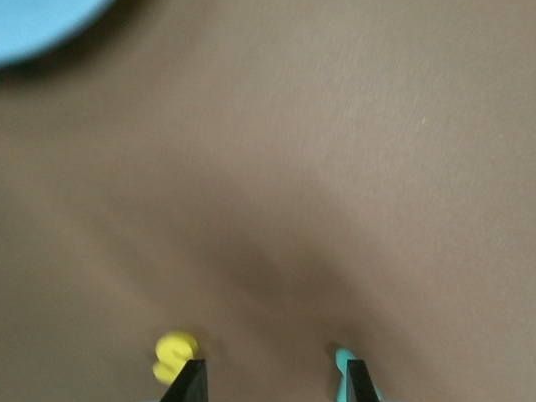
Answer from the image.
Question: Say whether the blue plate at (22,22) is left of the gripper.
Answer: Yes

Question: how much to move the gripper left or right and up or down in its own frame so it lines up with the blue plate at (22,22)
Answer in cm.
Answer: Left 11.7 centimeters, then up 15.7 centimeters

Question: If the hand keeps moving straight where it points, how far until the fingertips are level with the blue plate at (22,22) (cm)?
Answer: 2.6 centimeters

